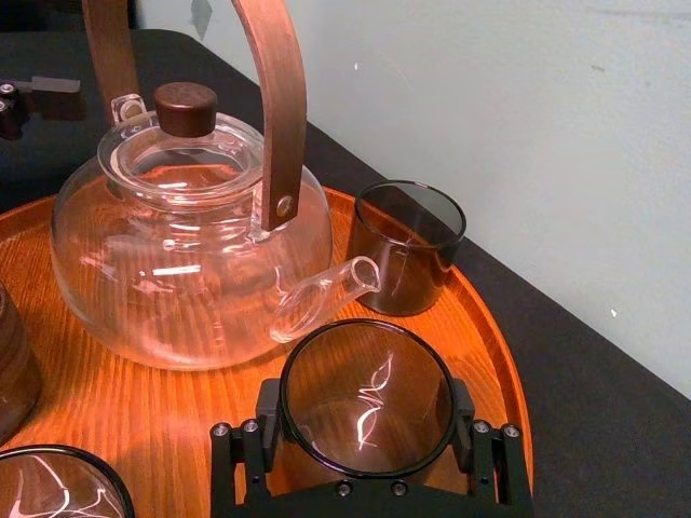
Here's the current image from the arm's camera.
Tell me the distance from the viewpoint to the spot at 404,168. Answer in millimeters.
Approximately 399 mm
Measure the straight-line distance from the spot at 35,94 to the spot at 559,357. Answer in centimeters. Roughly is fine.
Approximately 32 cm
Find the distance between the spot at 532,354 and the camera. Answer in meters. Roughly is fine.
Approximately 0.27 m
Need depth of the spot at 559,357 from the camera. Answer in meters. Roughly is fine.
Approximately 0.27 m
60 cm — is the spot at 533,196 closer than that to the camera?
Yes
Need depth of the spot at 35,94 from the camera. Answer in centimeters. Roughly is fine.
Approximately 19 cm
